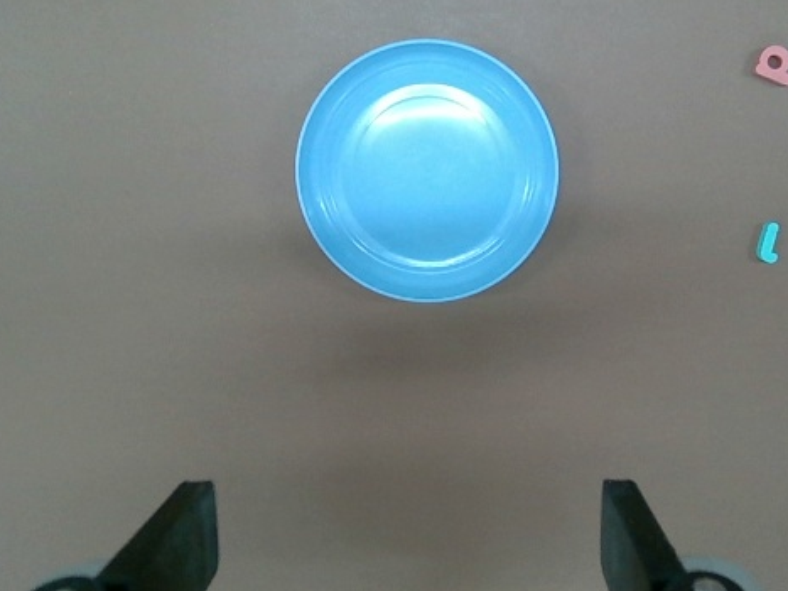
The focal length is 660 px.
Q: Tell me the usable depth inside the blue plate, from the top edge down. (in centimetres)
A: About 1.8 cm.
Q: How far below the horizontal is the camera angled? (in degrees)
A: About 74 deg.
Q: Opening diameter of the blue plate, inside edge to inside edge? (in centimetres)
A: About 18.5 cm.
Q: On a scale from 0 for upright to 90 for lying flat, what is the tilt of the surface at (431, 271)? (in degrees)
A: About 60 deg.
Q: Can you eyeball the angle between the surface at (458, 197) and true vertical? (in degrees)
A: About 88 deg.
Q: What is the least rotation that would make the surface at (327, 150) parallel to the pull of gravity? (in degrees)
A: About 65 deg.
